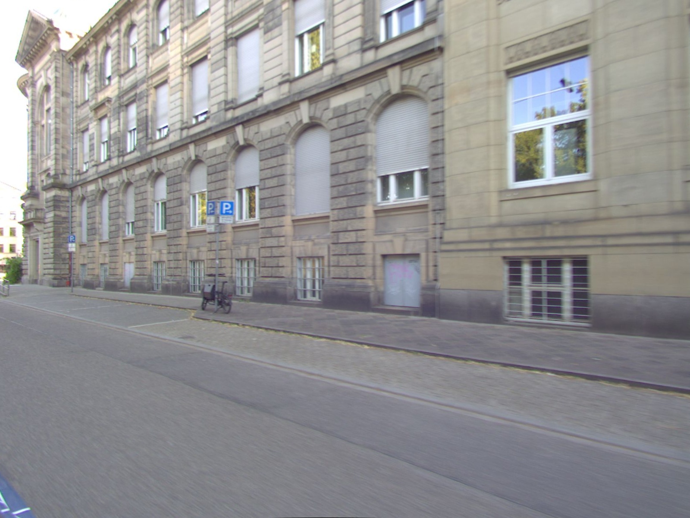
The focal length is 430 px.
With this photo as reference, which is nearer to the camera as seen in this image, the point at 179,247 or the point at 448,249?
the point at 448,249

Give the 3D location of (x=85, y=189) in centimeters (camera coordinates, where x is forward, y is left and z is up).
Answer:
(2688, 1658, 430)

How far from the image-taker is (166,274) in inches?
788

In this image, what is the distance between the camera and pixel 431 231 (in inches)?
436

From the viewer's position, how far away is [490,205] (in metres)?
9.97

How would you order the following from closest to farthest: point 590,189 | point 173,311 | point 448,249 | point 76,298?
point 590,189
point 448,249
point 173,311
point 76,298

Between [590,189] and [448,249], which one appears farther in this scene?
[448,249]

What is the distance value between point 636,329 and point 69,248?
26.6 m

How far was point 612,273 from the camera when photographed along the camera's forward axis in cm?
836

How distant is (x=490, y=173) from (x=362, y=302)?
480 centimetres

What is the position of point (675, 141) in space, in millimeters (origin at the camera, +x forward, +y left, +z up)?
(7864, -5846, 2022)

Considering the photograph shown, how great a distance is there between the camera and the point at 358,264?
1257 cm

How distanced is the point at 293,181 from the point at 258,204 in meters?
2.26

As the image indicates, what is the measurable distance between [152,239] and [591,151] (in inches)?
759

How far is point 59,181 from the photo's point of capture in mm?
28529

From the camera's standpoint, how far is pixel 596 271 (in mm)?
8494

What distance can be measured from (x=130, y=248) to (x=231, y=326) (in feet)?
50.5

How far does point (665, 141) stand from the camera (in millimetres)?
7932

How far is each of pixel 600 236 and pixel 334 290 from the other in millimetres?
7051

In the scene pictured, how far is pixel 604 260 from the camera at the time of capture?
8436 millimetres

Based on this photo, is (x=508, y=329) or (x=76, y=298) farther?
(x=76, y=298)

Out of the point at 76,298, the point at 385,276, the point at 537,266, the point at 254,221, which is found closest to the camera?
the point at 537,266

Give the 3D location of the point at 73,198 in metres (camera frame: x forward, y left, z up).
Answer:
(28.48, 18.42, 4.01)
